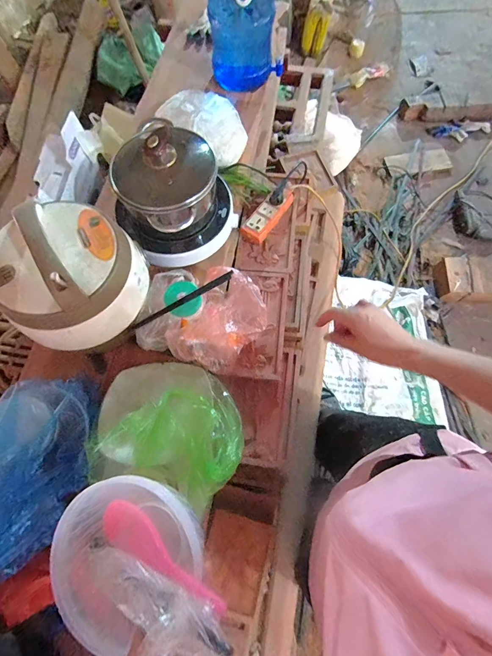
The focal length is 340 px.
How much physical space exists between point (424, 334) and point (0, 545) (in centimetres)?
147.5

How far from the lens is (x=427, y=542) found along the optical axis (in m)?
0.251

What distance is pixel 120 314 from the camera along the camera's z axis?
0.599 metres

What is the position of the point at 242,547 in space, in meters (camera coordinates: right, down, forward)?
(-0.006, 0.446, 0.686)

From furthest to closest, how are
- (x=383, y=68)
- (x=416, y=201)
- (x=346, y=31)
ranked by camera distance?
(x=346, y=31)
(x=383, y=68)
(x=416, y=201)

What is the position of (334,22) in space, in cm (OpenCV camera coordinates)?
(54.4, -188.1, 208.5)

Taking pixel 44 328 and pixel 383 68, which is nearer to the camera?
pixel 44 328

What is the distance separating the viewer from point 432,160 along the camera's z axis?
1832 millimetres

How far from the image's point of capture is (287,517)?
78.3cm

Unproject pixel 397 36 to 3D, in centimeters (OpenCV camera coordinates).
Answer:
(93.0, -179.4, 208.2)

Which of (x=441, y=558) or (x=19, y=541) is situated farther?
(x=19, y=541)

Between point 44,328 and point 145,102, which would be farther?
point 145,102

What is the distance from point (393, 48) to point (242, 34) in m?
1.853

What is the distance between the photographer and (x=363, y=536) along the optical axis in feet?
0.935

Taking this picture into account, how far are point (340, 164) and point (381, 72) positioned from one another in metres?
0.764

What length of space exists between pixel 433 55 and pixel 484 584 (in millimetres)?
2848

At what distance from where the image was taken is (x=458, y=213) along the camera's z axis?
1.677 m

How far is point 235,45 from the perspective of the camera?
0.874 meters

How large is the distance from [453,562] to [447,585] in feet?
0.054

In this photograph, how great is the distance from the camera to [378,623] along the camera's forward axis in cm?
23.6

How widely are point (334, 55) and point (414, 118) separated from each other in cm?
64.6

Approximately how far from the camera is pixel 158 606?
1.099 ft

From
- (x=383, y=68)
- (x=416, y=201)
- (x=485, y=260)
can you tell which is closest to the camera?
(x=485, y=260)
